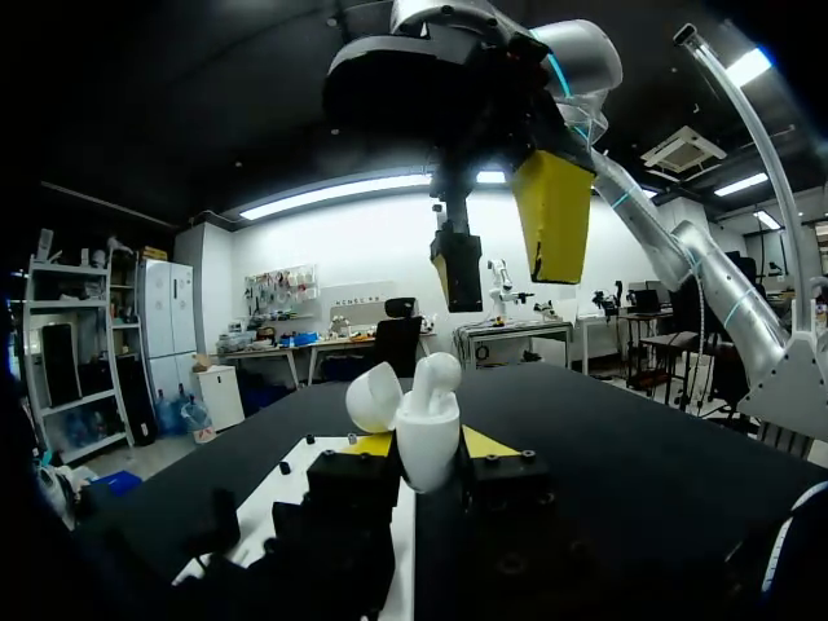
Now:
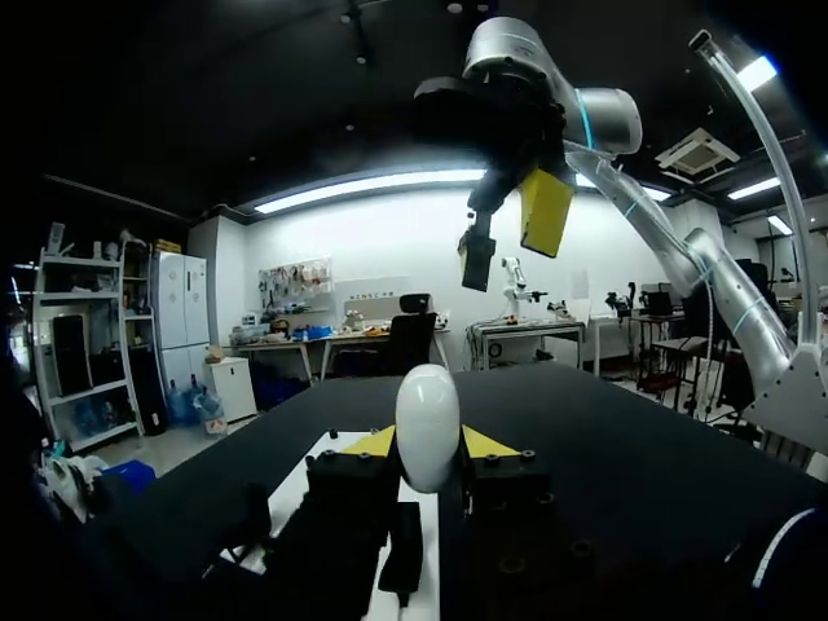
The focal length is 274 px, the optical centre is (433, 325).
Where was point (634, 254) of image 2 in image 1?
[621, 253]
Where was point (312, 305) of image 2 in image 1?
[298, 312]
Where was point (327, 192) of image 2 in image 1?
[313, 197]
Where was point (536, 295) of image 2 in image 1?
[522, 296]
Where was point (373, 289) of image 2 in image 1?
[359, 294]
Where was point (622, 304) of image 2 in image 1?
[610, 303]
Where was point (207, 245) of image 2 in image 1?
[193, 252]
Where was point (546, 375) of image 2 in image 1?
[537, 375]
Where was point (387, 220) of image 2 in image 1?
[372, 225]
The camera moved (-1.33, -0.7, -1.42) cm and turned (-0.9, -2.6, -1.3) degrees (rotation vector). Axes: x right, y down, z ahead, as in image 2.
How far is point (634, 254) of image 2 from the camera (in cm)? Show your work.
In image 1: (621, 253)
Lens distortion: too large to triangulate
Depth ≈ 299.7 cm
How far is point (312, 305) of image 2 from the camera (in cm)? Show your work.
In image 1: (298, 312)
Lens distortion: too large to triangulate
Depth ≈ 319.1 cm
